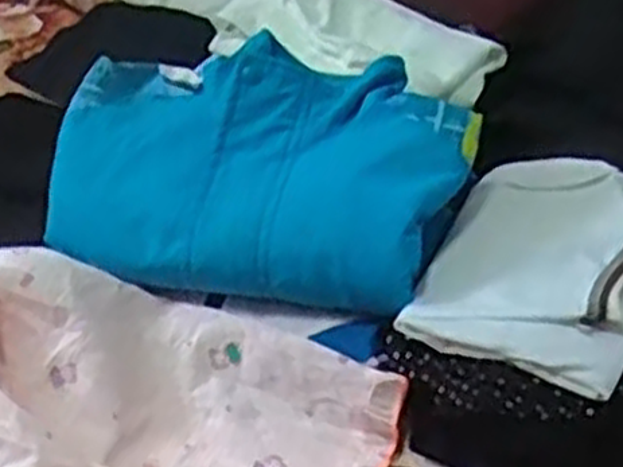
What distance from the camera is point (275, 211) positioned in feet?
2.286

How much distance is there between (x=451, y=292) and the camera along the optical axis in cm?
66.0

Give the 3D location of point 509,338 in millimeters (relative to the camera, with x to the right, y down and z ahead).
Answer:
(119, 63, 612)

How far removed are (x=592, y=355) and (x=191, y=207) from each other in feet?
0.967

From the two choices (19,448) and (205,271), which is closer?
(19,448)

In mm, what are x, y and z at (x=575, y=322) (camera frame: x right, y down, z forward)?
(160, 53, 614)

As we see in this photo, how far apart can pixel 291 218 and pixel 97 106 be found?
19.4 cm

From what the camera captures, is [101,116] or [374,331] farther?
[101,116]

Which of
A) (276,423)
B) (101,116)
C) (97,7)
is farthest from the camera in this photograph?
(97,7)

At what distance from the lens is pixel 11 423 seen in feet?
2.011

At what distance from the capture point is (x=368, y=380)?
2.195 ft

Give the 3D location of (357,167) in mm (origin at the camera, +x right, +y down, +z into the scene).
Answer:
(32, -47, 708)

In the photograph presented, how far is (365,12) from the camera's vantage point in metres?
0.957

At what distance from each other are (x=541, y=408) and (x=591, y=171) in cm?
22.3

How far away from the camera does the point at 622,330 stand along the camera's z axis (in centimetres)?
61.0

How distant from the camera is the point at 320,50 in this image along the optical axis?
0.877 meters

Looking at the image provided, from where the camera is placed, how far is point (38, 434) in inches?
24.07

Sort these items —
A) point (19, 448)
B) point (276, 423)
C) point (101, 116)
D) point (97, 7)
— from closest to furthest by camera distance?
point (19, 448) < point (276, 423) < point (101, 116) < point (97, 7)

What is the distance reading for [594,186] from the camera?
745mm

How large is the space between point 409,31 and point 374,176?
0.944 feet

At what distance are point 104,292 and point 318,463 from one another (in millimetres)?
198
